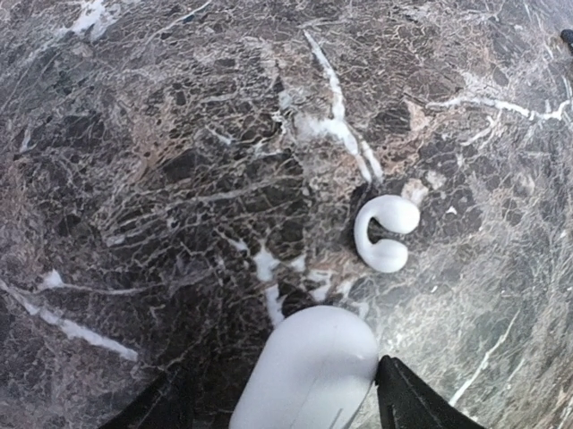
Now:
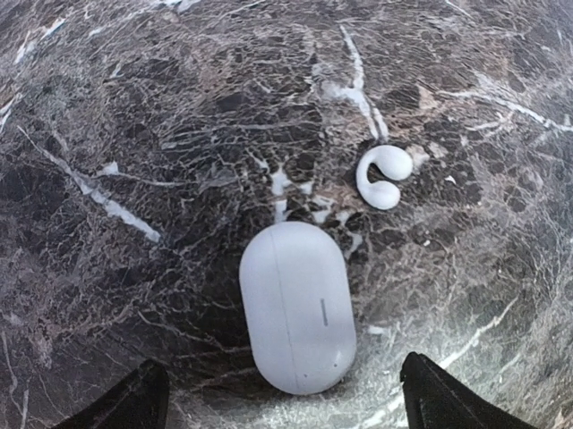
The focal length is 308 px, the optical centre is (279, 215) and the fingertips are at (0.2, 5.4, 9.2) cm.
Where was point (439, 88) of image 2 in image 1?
[427, 99]
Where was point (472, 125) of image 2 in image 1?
[466, 139]
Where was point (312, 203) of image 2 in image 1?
[308, 281]
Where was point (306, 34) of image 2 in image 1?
[264, 50]
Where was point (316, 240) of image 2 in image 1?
[341, 334]
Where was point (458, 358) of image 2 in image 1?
[471, 384]
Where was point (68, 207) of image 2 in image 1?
[19, 332]
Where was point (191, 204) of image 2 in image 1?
[163, 311]
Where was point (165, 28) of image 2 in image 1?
[77, 67]
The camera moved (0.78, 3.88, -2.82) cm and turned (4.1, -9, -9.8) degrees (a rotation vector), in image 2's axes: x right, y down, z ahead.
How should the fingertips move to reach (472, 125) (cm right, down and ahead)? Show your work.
Match in image 1: (466, 139)
Lens distortion: large, but it mostly cancels out here
Corrected for the turn = (466, 139) rotated by (-4.1, 9, 9.8) degrees = (547, 195)
Parallax in x = 547 - 472 = 75 px
Pixels from centre = 547 - 279 = 268 px
Depth = (focal length · move right - pixels from centre · move ahead) / parallax = (308 · 0.78 - 268 · (-2.82)) / 75 = (240.24 - (-755.76)) / 75 = 996 / 75 = 13.3 cm
Right of the camera ≈ 10.0 cm
Down from the camera ≈ -4.7 cm
Offset = (right, down, depth) - fingertips = (10.0, -4.7, 13.3) - (0.2, 5.4, 9.2) = (9.8, -10.1, 4.1) cm
Is that point where the fingertips would close? no
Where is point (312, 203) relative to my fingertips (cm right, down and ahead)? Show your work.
Match in image 1: (308, 281)
Lens distortion: small
Corrected for the turn = (308, 281) rotated by (-4.1, 9, 9.8) degrees = (344, 315)
Parallax in y = 315 - 203 = 112 px
Pixels from centre = 315 - 215 = 100 px
Depth = (focal length · move down - pixels from centre · move ahead) / parallax = (308 · 3.88 - 100 · (-2.82)) / 112 = (1195.04 - (-282)) / 112 = 1477.04 / 112 = 13.2 cm
Right of the camera = (x - centre x) · depth / focal length = (312 - 279) · 13.2 / 308 = 1.4 cm
Down from the camera = (y - centre y) · depth / focal length = (203 - 215) · 13.2 / 308 = -0.5 cm
Offset = (right, down, depth) - fingertips = (1.4, -0.5, 13.2) - (0.2, 5.4, 9.2) = (1.2, -5.9, 4.0) cm
Is that point where the fingertips would close? no
